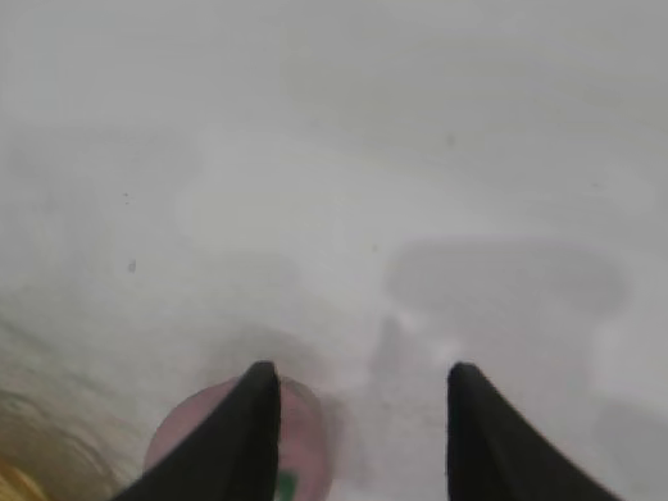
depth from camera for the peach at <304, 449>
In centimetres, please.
Roughly 23.4cm.

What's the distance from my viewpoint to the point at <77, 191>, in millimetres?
Roughly 301mm.

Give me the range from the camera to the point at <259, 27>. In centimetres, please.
Roughly 28.9cm.

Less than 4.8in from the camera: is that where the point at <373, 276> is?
Nope.

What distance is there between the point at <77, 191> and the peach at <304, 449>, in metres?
Roughly 0.157m.

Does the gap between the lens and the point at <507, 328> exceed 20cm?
Yep.

